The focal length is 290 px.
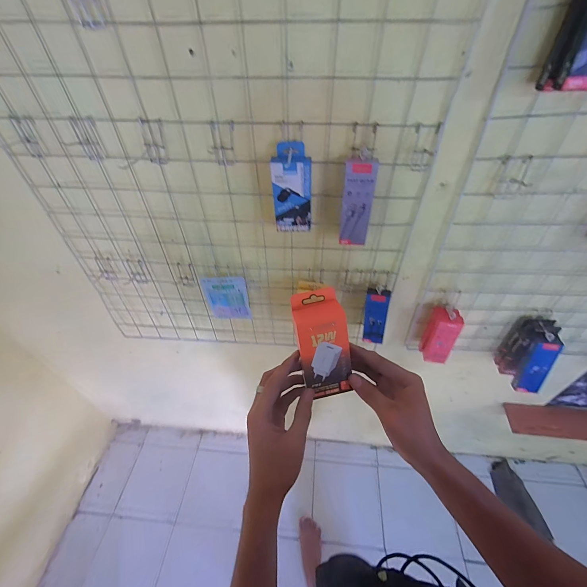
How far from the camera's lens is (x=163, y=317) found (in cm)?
85.3

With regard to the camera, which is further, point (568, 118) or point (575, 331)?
point (575, 331)

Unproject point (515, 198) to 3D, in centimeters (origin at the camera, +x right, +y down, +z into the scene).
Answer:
(37.1, -15.9, 47.9)

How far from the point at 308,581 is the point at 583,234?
134.9 cm

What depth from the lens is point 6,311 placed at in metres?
1.019

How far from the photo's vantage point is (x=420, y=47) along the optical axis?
0.366 meters

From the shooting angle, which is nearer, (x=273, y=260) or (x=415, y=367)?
(x=273, y=260)

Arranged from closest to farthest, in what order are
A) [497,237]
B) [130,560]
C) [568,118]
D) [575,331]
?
[568,118] < [497,237] < [575,331] < [130,560]

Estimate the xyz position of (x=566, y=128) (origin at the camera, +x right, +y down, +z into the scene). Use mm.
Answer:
(390, -235, 409)

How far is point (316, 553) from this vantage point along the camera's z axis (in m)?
1.089

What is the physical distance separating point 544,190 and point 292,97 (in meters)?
0.433

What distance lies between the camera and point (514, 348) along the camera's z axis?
2.325 ft

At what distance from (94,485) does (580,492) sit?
2166 mm

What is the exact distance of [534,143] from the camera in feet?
1.405

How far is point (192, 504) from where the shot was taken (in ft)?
4.115

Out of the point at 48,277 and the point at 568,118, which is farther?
the point at 48,277

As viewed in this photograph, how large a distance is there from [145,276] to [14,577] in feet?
4.091

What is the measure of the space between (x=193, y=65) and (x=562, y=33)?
0.456 meters

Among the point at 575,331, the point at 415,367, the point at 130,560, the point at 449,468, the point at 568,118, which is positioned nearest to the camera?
the point at 449,468

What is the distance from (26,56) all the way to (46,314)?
1.018 metres

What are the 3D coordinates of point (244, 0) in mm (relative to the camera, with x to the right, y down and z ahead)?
(-60, -358, 350)

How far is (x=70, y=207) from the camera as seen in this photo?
0.588m

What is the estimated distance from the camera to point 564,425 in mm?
936
